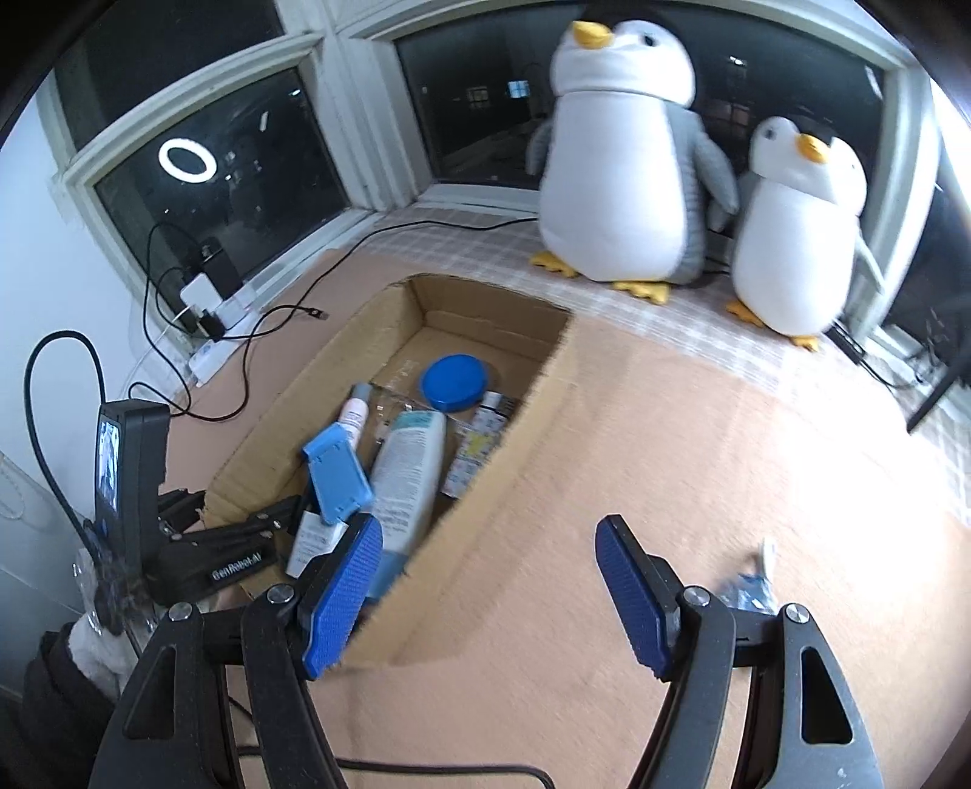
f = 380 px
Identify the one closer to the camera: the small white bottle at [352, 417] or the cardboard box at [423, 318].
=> the small white bottle
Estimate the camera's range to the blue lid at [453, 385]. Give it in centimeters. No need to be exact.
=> ~27 cm
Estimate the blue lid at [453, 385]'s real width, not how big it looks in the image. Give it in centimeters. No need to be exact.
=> ~5 cm
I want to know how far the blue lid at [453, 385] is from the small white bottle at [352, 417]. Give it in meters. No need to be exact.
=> ~0.08 m
